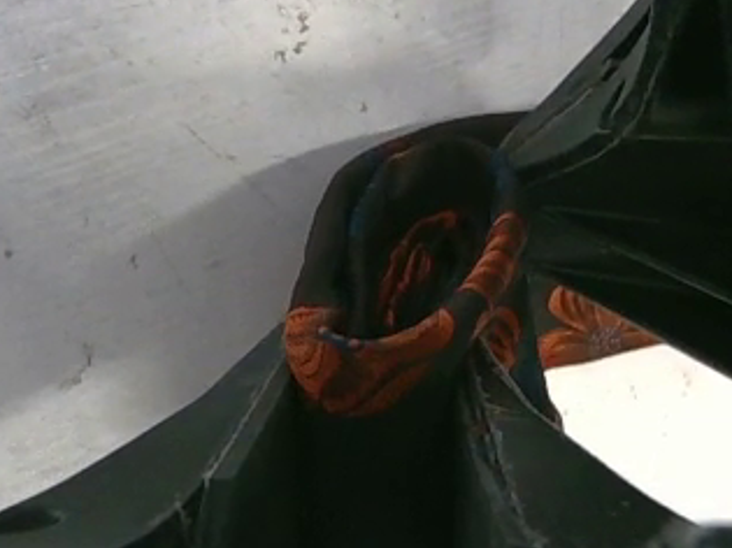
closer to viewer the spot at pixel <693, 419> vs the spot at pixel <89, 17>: spot at pixel <89, 17>
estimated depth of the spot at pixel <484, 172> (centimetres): 17.4
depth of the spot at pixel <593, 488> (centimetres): 8.3
